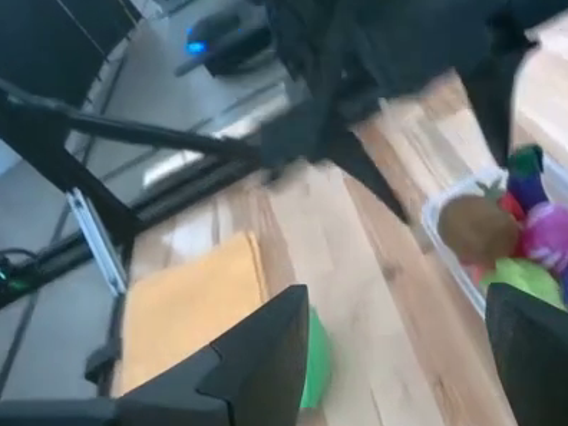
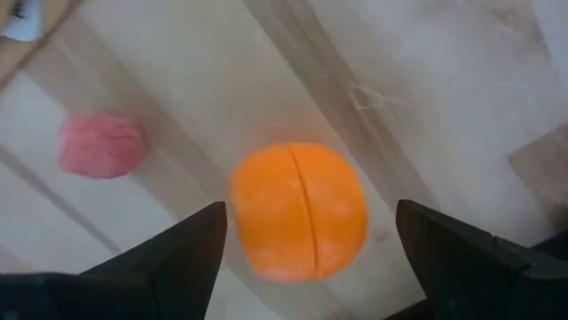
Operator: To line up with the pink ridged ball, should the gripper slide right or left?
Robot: Left.
